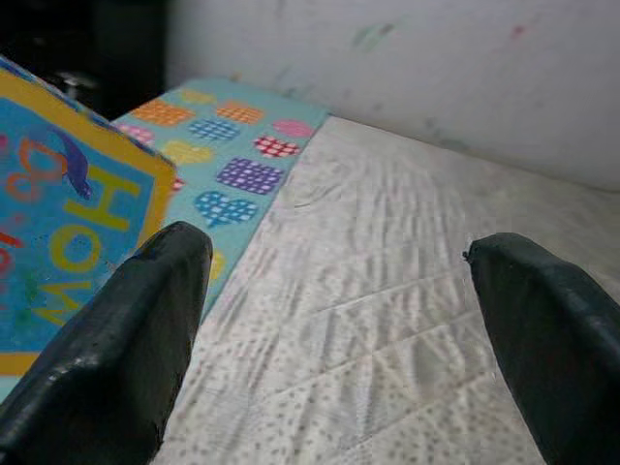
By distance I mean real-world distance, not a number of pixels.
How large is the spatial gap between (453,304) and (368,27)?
37.22 inches

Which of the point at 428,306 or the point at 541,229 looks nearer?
the point at 428,306

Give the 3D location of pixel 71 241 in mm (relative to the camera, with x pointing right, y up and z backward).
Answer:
(-158, -9, -257)

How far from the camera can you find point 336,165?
1.06m

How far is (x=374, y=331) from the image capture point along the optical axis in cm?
60.8

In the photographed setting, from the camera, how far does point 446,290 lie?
0.73 m

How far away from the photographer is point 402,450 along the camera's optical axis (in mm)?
466

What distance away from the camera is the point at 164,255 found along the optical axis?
7.7 cm

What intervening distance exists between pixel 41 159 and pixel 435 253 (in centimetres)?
72.0

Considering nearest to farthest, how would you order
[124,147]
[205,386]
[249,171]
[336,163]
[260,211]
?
[124,147]
[205,386]
[260,211]
[249,171]
[336,163]

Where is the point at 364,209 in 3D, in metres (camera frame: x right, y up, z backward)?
(0.120, 0.041, -0.901)

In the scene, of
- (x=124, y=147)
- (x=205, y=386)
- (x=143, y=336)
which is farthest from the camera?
(x=205, y=386)

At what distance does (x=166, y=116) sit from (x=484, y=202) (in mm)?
888

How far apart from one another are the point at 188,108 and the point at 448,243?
2.608 ft

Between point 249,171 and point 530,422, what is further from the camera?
point 249,171

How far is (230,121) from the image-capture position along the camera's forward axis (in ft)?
3.69

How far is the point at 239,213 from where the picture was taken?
2.605 feet

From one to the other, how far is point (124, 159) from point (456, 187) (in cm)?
98.1

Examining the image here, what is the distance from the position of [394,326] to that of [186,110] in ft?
2.78

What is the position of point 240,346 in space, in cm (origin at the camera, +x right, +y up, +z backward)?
(-9.8, -16.3, -54.0)

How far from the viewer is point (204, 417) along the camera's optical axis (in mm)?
454

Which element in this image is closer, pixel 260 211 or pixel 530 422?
pixel 530 422

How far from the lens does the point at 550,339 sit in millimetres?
70
